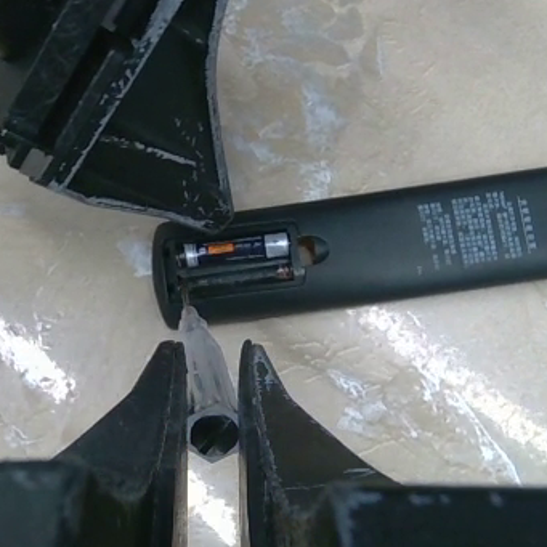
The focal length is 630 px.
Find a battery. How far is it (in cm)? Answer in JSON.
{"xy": [275, 244], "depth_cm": 25.8}
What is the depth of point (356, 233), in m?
0.258
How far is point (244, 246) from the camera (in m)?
0.259
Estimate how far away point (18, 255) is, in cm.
28.4
